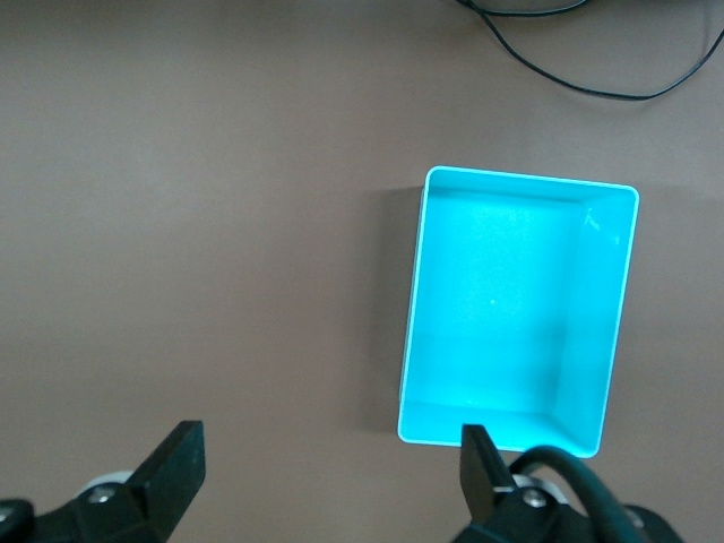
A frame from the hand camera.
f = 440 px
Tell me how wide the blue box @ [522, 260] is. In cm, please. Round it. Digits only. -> 25
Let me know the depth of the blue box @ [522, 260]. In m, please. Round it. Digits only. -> 0.59
